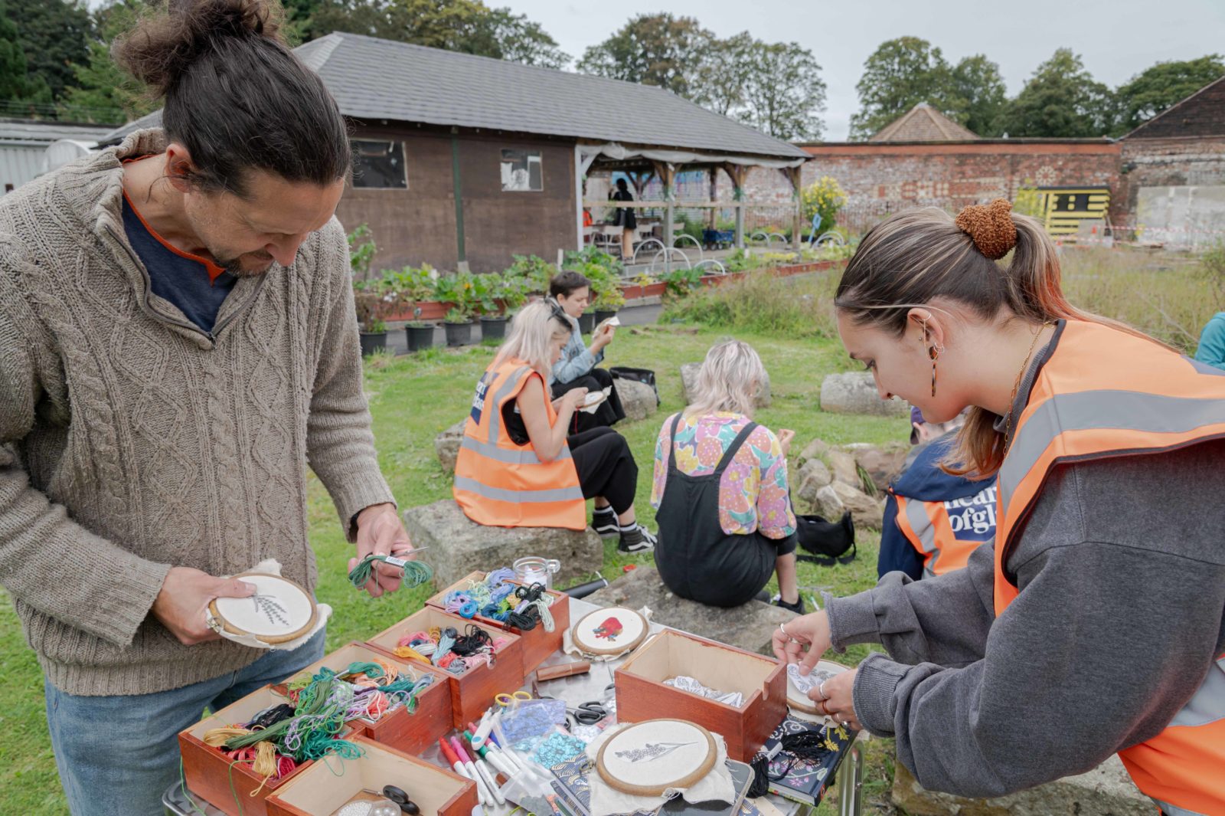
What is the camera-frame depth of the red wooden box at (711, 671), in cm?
157.4
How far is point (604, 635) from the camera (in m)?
1.90
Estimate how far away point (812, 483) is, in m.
4.99
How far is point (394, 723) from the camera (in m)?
1.54
